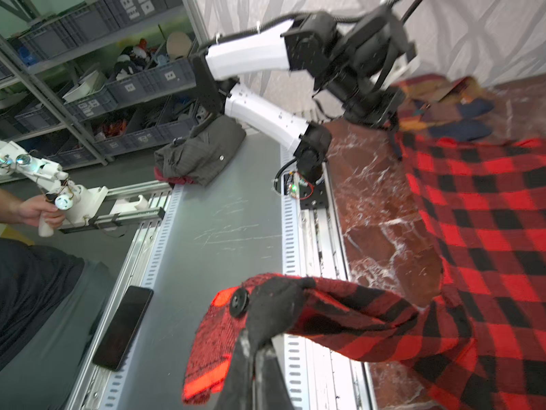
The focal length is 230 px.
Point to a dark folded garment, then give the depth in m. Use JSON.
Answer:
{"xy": [205, 153], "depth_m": 0.725}

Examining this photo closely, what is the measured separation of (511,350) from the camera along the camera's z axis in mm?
368

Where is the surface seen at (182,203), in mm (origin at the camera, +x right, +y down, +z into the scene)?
(-293, -6, 714)

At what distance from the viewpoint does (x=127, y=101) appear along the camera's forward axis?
196.4 cm

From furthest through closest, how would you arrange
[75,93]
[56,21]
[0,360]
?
[75,93]
[56,21]
[0,360]

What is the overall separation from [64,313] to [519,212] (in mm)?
1172

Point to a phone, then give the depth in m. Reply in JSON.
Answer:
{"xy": [123, 327], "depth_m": 0.497}

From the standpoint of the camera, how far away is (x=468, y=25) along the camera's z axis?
687 millimetres

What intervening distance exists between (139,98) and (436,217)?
90.22 inches

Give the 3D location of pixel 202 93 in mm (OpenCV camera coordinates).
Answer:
(-158, -230, 495)

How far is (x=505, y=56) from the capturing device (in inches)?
29.34

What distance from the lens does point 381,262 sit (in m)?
0.490

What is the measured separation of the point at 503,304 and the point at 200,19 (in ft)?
2.944

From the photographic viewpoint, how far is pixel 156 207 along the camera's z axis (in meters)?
0.687

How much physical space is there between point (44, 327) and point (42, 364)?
9.1 cm

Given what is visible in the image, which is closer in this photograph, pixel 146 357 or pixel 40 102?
pixel 146 357

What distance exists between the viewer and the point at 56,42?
163.1 centimetres

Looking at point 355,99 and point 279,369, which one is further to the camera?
point 355,99

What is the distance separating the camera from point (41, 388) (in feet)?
1.876
